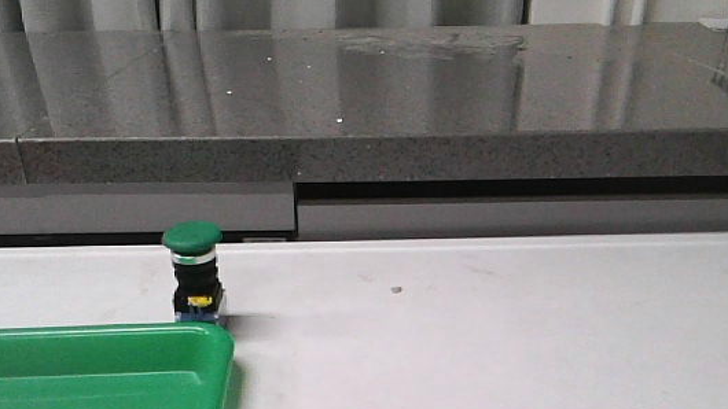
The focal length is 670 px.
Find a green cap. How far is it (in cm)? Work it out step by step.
Position in the image: (195, 238)
Edges: (162, 238), (221, 238)
Span in the image = 221 − 162 = 59 px
Actual span ≈ 3.7 cm
Depth = focal length × actual span / span in the image = 670 × 3.7 / 59 = 42.0 cm
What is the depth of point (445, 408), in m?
0.398
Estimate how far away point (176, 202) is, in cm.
58.9
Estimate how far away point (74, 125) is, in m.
0.586
